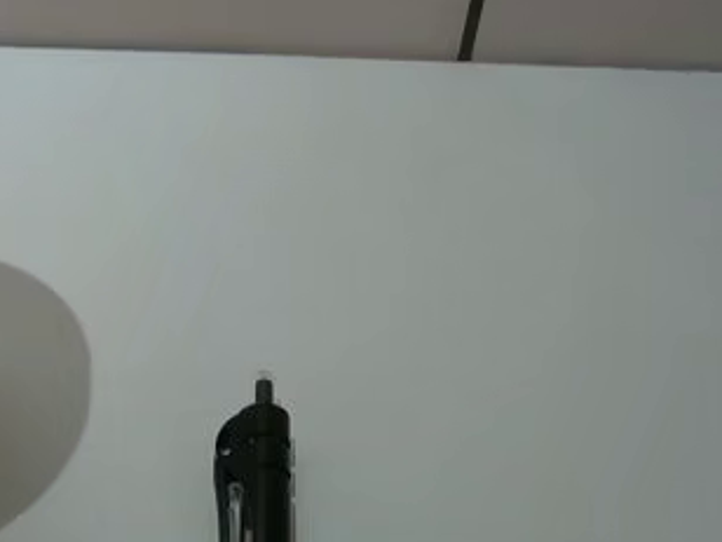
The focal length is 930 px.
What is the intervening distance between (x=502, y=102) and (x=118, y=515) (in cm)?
17.9

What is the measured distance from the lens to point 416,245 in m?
0.257

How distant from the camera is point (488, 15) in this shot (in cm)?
30.3

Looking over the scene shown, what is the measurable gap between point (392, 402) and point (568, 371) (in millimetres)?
46

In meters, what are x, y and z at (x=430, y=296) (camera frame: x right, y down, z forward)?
(0.017, 0.007, 0.246)

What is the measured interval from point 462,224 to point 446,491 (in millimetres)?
82

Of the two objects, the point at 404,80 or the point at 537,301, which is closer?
the point at 537,301

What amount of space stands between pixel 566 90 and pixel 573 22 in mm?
21

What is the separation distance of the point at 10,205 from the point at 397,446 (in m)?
0.128

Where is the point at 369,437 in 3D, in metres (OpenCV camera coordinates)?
(0.002, 0.039, 0.218)

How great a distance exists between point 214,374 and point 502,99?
0.138 metres

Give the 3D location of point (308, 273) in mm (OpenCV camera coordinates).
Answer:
(-14, 1, 245)

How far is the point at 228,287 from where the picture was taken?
0.239 meters

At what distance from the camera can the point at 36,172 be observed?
0.262m

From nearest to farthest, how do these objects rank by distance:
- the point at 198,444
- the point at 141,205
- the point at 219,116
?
the point at 198,444 → the point at 141,205 → the point at 219,116

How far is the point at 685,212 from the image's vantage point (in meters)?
0.278

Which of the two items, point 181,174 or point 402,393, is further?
point 181,174

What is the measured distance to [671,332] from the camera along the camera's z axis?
24.9 cm

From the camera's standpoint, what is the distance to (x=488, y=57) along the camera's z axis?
315 millimetres

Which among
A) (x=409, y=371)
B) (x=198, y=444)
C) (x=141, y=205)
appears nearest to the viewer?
(x=198, y=444)

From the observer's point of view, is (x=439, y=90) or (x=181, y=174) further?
(x=439, y=90)

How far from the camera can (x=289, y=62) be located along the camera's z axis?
0.307 m

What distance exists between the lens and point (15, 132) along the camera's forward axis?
27.3 centimetres
